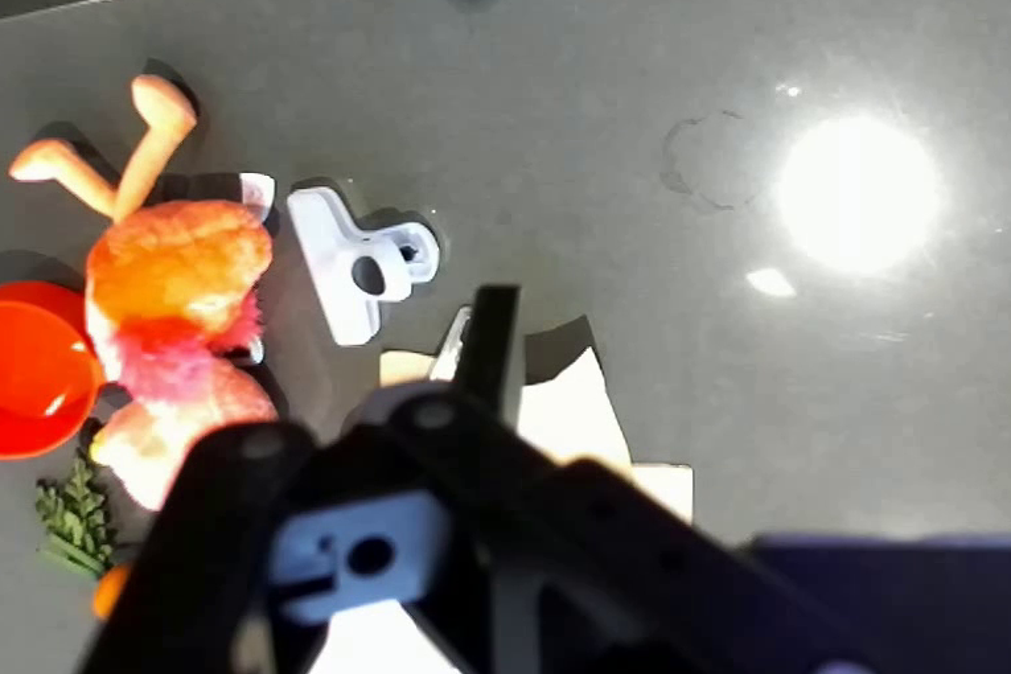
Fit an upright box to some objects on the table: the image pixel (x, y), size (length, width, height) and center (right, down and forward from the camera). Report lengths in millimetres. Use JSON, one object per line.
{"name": "white plastic clip", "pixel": [352, 270], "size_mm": [85, 68, 45], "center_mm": [-72, -41, 514]}

